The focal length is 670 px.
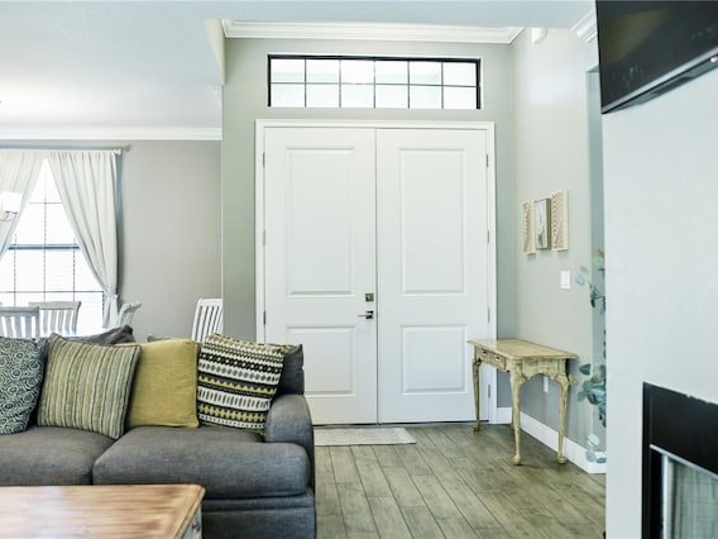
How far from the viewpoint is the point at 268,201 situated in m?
4.96

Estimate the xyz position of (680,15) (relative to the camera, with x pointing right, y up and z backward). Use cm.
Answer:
(75, 59, -156)

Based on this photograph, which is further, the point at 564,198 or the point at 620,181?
the point at 564,198

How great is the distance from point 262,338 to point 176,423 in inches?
73.3

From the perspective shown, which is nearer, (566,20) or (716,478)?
(716,478)

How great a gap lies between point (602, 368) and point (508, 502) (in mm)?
811

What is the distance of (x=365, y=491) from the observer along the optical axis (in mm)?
3525

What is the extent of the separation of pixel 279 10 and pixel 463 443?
292cm

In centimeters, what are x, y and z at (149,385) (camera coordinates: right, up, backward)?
(-98, -54, -316)

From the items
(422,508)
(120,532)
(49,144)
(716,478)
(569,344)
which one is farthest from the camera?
(49,144)

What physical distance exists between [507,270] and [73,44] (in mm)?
3334

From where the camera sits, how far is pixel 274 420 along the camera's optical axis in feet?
9.47

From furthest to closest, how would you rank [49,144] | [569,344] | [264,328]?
[49,144]
[264,328]
[569,344]

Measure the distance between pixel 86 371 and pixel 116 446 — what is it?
47cm

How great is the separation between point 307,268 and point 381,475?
5.70 feet

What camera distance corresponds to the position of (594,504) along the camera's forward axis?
3.30 m

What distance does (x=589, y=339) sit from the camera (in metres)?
3.82

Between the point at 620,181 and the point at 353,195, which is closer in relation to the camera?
the point at 620,181

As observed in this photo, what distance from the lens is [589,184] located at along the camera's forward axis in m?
3.79

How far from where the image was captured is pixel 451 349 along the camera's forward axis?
510 centimetres

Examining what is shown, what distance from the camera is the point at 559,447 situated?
13.1ft

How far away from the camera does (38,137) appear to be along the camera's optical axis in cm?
672

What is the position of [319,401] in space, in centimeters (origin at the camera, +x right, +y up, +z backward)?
(-30, -98, -500)
